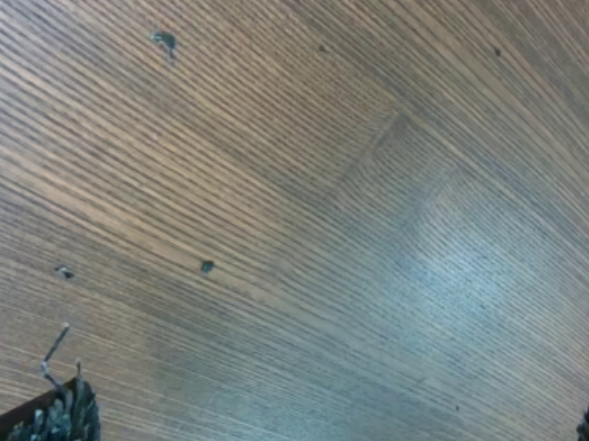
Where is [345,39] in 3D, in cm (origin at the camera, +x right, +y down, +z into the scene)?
(1.8, -6.3, 17.9)

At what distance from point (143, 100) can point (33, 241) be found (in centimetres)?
6.0

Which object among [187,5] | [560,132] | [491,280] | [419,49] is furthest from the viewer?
[491,280]

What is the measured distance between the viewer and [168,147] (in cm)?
17.8

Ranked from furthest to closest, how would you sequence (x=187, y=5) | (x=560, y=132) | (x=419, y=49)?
1. (x=560, y=132)
2. (x=419, y=49)
3. (x=187, y=5)

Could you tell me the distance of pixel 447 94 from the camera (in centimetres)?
19.5

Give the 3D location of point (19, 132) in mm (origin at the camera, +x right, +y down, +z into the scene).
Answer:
(-84, -27, 166)

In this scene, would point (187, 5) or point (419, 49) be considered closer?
point (187, 5)

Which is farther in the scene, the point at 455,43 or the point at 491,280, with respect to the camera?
the point at 491,280

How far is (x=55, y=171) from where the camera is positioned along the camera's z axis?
173 mm

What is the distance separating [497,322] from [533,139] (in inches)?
3.70

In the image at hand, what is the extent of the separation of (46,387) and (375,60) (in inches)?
6.83

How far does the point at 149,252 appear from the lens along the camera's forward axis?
19.0 cm

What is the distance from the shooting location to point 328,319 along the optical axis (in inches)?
8.69

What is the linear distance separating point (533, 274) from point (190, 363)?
167mm

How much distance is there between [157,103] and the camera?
0.172 m

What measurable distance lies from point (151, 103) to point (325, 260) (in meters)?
0.089

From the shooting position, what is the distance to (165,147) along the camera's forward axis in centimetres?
17.8

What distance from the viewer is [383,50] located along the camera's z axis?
18.3cm

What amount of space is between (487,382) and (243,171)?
177mm

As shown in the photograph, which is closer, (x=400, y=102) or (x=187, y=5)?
(x=187, y=5)

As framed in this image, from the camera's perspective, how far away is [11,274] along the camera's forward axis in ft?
0.597

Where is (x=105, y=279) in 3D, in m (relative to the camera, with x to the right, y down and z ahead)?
(-0.067, 0.021, 0.190)
